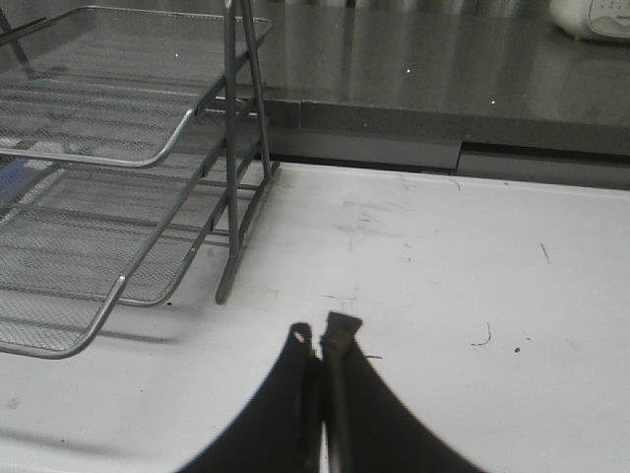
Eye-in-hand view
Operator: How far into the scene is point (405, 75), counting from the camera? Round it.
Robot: 74 cm
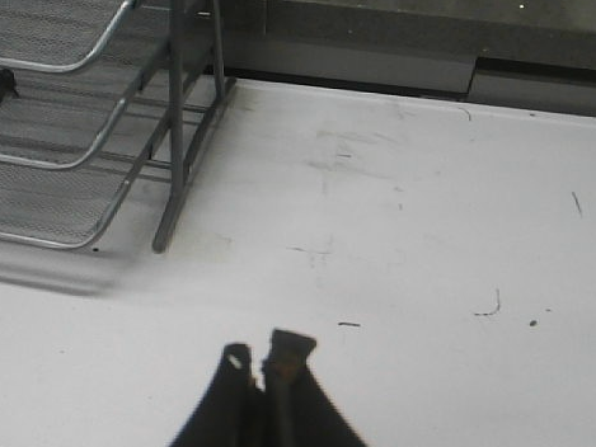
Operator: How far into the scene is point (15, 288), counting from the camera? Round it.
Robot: 43 cm
